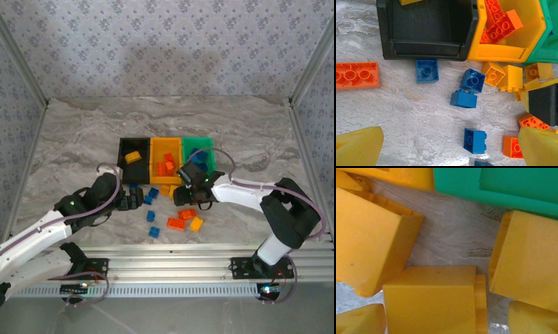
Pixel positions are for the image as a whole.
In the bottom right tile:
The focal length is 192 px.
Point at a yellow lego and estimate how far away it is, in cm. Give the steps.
Pixel: (434, 310)
Edge pixels: (386, 312), (486, 310)
Size in the image = sqrt((486 - 386)^2 + (312 - 310)^2) = 100 px
Actual size ≈ 4.2 cm
Depth = focal length * actual size / size in the image = 192 * 4.2 / 100 = 8.1 cm
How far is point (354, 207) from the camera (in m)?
0.079
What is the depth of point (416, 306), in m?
0.078
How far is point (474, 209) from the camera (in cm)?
10.0
